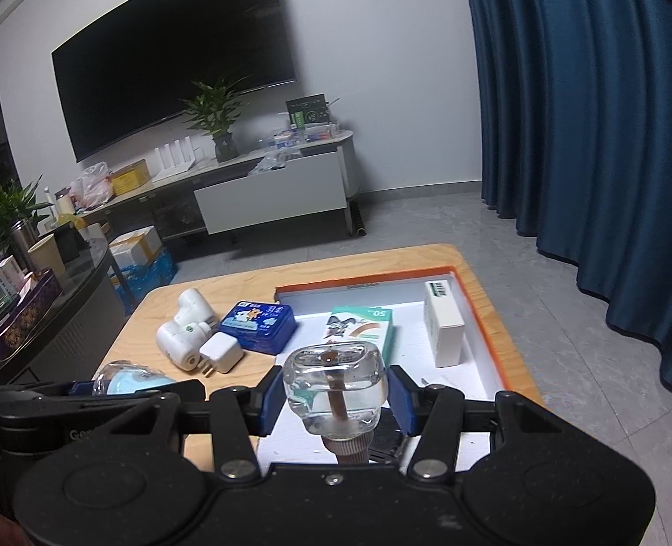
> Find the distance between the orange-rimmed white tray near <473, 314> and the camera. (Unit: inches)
12.6 in
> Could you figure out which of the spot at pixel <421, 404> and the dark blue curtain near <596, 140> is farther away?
the dark blue curtain near <596, 140>
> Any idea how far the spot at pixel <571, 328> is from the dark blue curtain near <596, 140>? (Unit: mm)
588 mm
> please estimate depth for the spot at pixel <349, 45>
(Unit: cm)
129.3 cm
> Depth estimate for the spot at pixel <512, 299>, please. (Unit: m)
0.948 m
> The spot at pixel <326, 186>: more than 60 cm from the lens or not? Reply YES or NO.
YES
